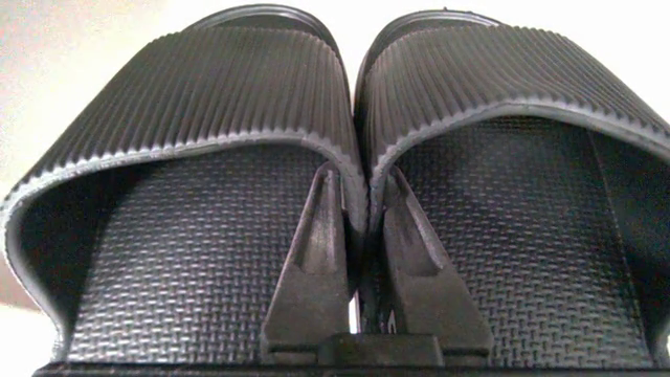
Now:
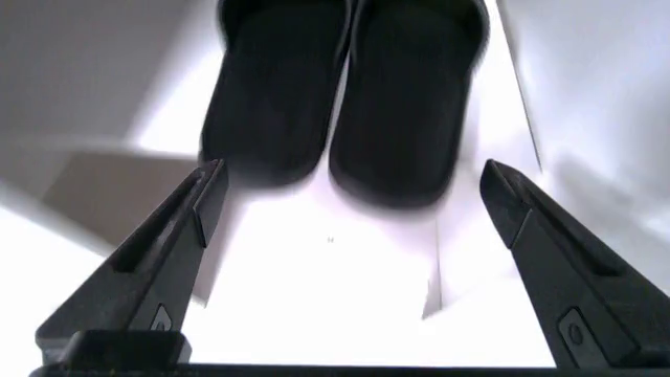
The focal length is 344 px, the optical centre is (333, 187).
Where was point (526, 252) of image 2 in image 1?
on the gripper
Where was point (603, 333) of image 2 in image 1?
on the gripper
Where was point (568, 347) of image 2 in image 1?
on the gripper
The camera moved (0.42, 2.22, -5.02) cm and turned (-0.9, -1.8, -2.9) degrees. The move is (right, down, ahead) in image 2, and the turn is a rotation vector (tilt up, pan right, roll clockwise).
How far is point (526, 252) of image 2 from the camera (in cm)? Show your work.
Same point in image 1: it moves with the camera, so can't triangulate
Depth by eye ≈ 10.5 cm
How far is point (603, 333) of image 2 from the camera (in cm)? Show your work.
Same point in image 1: it moves with the camera, so can't triangulate
Depth by eye ≈ 7.2 cm
